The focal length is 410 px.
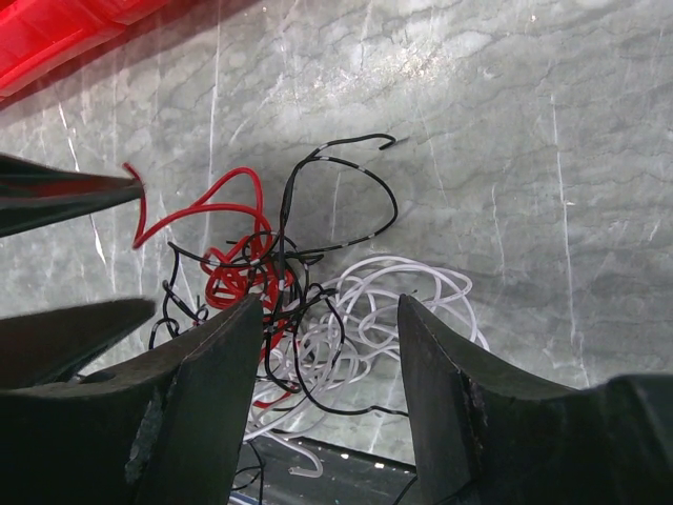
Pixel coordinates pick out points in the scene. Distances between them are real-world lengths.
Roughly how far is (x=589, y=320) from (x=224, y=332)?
0.128 m

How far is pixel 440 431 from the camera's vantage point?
0.080 m

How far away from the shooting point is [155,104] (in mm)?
223

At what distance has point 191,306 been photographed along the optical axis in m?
0.257

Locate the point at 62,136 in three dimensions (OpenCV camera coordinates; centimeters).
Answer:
(-18.8, -7.6, 27.2)

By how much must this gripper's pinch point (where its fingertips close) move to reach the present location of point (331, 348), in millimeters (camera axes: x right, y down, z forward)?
(-1, 32, 63)

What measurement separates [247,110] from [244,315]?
0.378ft

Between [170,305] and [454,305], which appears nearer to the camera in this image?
[454,305]

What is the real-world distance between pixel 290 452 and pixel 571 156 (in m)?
0.219

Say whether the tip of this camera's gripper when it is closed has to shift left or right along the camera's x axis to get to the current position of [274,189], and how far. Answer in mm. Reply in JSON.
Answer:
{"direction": "left", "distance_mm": 29}

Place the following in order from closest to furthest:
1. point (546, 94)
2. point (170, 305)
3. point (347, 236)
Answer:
point (546, 94), point (347, 236), point (170, 305)

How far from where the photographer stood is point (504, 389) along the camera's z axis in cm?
6.3

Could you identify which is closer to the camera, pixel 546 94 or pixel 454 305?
pixel 546 94

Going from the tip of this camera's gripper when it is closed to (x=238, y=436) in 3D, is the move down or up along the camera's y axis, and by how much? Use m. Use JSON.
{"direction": "down", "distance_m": 0.032}

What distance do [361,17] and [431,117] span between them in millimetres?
47

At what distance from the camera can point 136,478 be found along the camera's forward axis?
64mm

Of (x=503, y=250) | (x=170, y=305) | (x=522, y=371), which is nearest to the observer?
(x=522, y=371)

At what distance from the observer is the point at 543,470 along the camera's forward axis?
0.148 ft

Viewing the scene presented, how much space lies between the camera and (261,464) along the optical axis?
0.874 ft

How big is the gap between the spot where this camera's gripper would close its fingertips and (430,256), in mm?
50

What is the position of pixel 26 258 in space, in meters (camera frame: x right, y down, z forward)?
(-0.268, 0.007, 0.344)

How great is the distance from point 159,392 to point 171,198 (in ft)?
0.630

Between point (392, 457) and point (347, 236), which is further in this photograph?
point (392, 457)

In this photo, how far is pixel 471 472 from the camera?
6.4 centimetres

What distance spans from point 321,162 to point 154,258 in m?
0.142

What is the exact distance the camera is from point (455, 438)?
6.8cm

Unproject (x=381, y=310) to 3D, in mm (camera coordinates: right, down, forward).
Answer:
(17, 28, 191)
